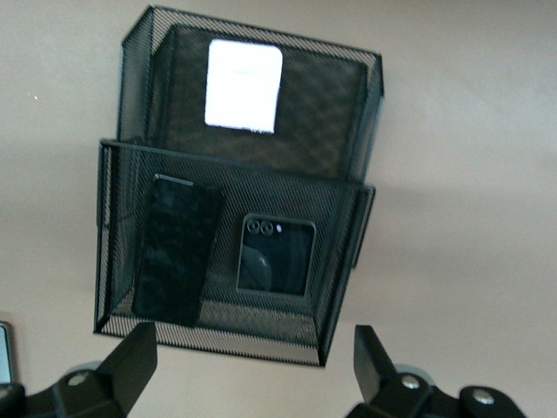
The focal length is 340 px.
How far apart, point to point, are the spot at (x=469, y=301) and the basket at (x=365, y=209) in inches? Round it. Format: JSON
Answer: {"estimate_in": 12}
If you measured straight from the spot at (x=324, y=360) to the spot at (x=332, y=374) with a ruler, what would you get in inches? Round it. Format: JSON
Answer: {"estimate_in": 9}
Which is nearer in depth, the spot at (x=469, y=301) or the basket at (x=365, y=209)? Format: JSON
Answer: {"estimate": "basket at (x=365, y=209)"}
